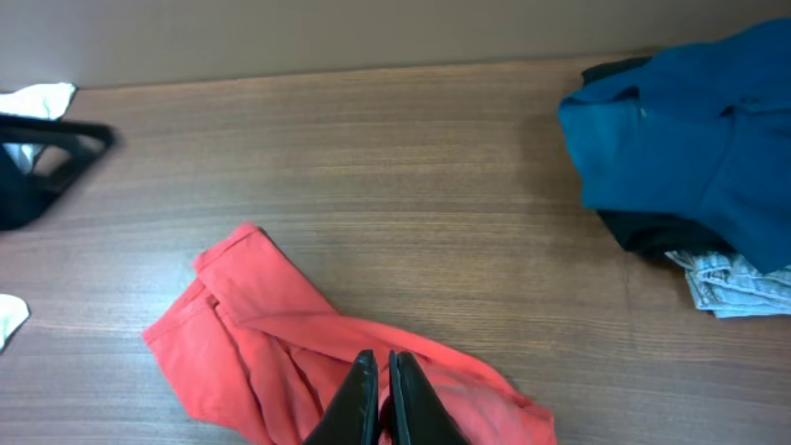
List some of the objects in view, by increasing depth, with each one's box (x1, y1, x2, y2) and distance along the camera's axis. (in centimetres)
blue shirt: [559, 19, 791, 273]; 34.3 cm
black folded garment: [582, 57, 734, 257]; 34.4 cm
light blue jeans: [667, 251, 791, 318]; 35.1 cm

